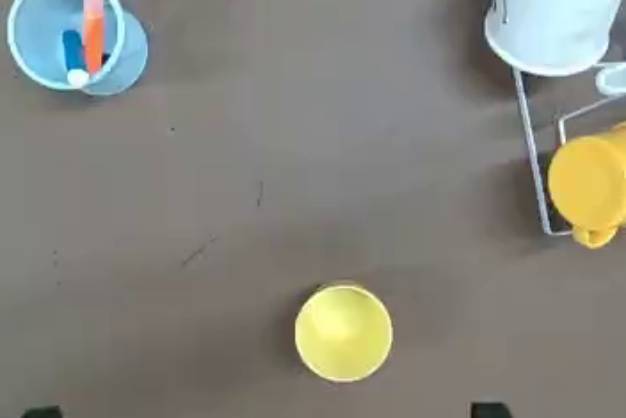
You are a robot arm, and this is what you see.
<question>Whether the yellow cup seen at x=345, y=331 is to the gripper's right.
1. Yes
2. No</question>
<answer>1</answer>
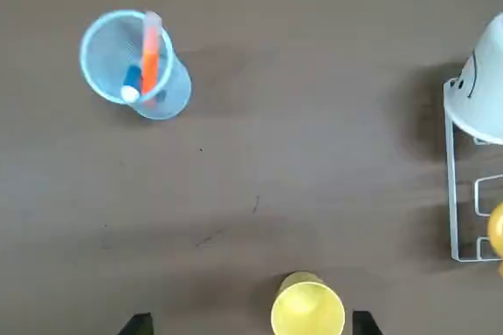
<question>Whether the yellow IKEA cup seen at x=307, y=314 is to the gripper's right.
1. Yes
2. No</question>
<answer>1</answer>
